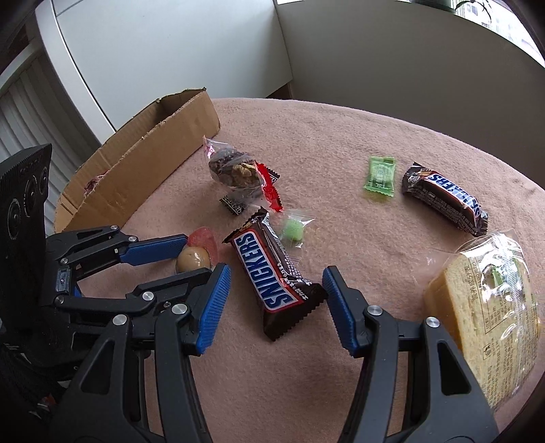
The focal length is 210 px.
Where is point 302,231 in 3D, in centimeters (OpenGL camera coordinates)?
(2.0, -1.1, -14.6)

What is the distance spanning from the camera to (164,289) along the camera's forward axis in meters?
0.108

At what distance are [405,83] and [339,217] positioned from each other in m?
0.604

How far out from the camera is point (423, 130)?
0.182 metres

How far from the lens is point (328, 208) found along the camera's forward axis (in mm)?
156

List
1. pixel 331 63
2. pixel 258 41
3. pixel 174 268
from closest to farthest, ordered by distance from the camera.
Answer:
pixel 174 268 < pixel 258 41 < pixel 331 63

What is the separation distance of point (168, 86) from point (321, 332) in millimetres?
512

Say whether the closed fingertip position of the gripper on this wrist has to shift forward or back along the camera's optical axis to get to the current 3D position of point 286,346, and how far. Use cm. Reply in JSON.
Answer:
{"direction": "back", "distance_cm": 2.5}

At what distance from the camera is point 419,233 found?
12.4 centimetres

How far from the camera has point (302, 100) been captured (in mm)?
743

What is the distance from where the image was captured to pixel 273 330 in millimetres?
105

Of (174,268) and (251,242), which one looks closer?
(251,242)

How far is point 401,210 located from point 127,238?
214 mm

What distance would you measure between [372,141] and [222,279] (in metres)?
0.187

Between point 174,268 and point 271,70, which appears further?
point 271,70

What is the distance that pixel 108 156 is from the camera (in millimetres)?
269

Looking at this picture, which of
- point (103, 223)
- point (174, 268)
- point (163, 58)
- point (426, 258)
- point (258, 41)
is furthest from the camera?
point (258, 41)

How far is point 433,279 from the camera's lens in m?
0.096

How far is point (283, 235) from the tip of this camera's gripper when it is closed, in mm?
31

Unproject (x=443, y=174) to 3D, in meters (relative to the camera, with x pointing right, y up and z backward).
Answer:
(0.158, 0.037, -0.144)

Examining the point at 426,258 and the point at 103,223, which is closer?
the point at 426,258

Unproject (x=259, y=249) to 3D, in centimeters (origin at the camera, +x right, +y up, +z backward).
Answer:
(-0.8, -2.1, -12.5)

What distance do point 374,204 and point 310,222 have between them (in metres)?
0.052

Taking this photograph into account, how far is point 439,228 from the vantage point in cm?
12.1

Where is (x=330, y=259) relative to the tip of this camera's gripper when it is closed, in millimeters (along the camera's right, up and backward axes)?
(37, 7, -3)

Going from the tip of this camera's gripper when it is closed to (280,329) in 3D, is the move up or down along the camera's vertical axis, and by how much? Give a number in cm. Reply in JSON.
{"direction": "down", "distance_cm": 2.7}

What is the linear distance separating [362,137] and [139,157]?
237mm
